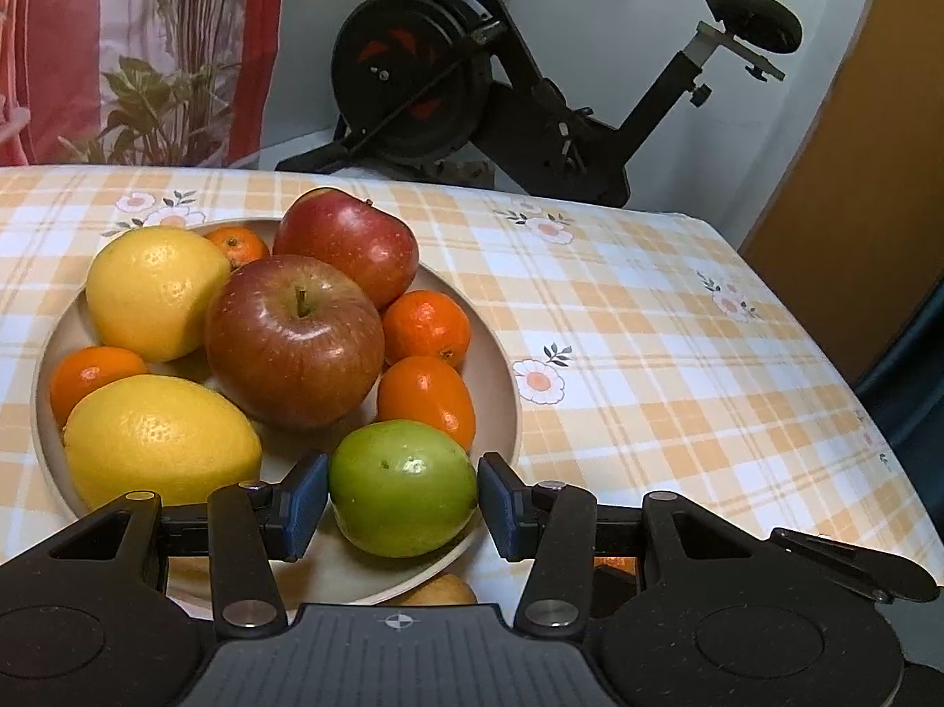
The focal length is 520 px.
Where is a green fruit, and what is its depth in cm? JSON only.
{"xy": [401, 478], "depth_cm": 13.5}
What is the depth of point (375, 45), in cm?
116.0
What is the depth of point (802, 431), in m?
0.276
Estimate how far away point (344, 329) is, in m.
0.174
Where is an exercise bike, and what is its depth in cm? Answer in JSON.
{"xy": [416, 89], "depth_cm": 115.7}
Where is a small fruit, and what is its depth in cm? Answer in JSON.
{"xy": [85, 370], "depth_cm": 15.7}
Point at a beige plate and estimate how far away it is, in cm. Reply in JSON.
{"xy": [332, 574], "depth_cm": 15.4}
